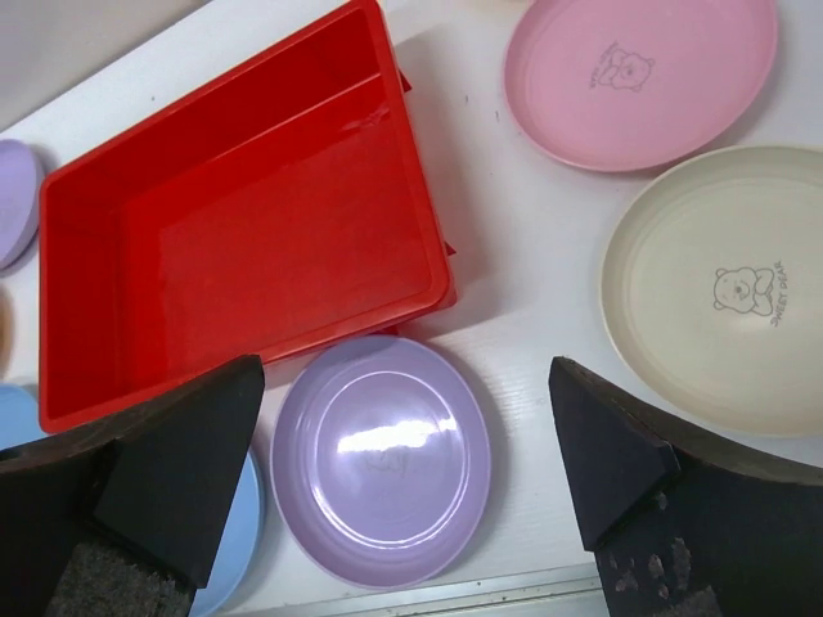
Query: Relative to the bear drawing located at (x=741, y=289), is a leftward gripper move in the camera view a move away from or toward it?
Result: away from
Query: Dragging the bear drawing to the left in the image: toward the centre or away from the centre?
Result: toward the centre
